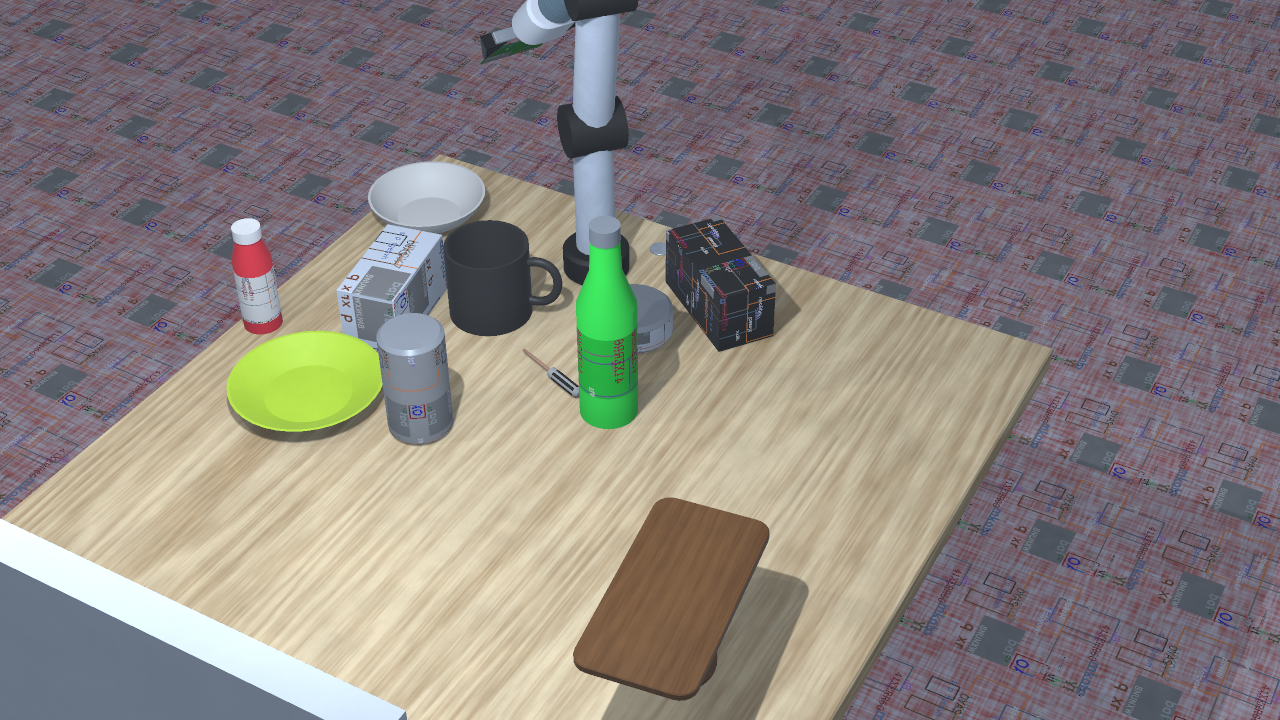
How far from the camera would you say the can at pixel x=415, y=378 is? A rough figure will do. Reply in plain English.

Estimated at 165 cm.

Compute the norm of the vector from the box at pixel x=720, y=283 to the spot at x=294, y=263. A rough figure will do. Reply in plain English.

145 cm

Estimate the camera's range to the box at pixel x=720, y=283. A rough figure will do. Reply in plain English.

179 cm.

